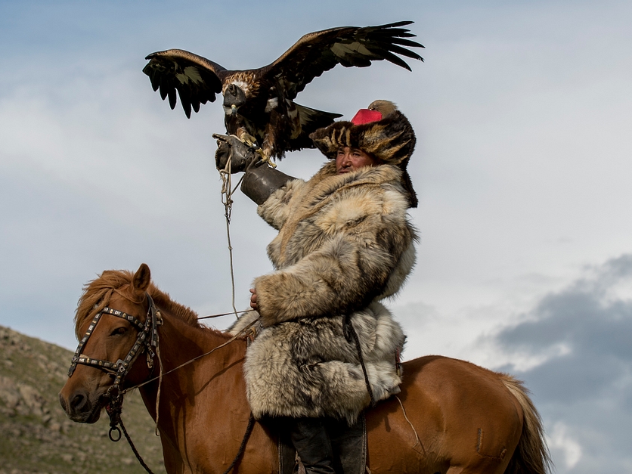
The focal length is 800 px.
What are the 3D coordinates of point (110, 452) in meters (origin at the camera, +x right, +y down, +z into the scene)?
(-9.44, 9.91, 36.71)

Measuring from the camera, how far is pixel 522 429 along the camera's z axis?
5656 millimetres

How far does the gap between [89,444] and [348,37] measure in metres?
33.4

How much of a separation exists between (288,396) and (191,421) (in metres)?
0.66

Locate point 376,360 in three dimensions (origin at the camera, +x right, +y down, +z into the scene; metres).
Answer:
(0.39, 0.80, 5.21)

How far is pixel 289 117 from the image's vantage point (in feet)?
26.4

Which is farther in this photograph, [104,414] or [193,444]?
[104,414]

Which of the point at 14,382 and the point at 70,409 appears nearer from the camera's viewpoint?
the point at 70,409

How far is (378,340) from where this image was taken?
17.2 ft

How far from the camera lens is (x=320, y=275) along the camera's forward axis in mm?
5011

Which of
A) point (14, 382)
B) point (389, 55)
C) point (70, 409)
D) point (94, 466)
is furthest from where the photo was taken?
point (14, 382)

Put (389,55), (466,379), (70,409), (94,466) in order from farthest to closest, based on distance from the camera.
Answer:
(94,466) > (389,55) > (466,379) > (70,409)

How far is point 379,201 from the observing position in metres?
5.34

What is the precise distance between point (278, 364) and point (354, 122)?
193 cm

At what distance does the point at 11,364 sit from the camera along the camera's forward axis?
43074 millimetres

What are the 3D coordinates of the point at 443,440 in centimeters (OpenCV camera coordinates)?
(83, 132, 526)

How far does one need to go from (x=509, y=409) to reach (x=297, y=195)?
2206 millimetres

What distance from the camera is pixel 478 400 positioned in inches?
211

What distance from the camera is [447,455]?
5.28m

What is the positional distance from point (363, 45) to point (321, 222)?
109 inches

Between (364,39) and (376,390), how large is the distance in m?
3.71

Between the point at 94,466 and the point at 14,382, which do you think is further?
the point at 14,382

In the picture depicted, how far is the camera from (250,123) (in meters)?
7.82
